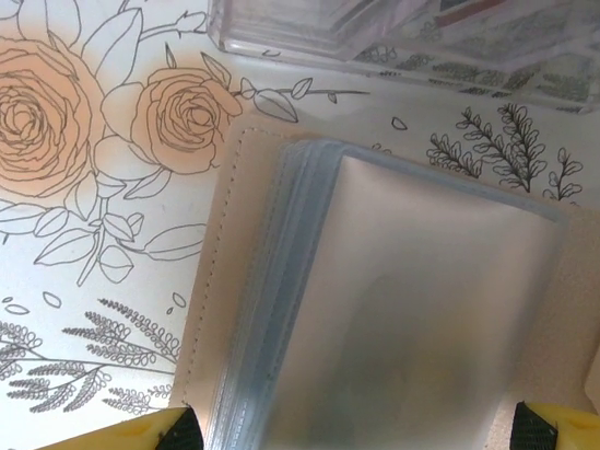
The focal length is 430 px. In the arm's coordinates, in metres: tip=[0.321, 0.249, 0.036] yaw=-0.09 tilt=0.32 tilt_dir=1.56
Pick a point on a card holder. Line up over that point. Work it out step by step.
Card holder: at (235, 219)
Going straight down, the gripper lands at: (358, 413)
Offset right in the picture ≈ -0.031 m
Offset up in the picture ≈ 0.045 m
Picture right, in the arm's axes = (cos(yaw), sin(yaw)) = (cos(-0.09), sin(-0.09)) = (0.996, -0.090)
Picture up, in the arm's axes = (-sin(yaw), cos(yaw)) = (0.090, 0.996)
Move = offset right × picture right + offset up × picture up = -0.031 × (0.996, -0.090) + 0.045 × (0.090, 0.996) = (-0.027, 0.048) m
Goal = tip + move = (0.321, 0.249) + (-0.027, 0.048) = (0.294, 0.297) m
Distance to move = √((-0.027)² + 0.048²) = 0.055 m
Lined up already (within 0.02 m)? 0.055 ≥ 0.02, so no
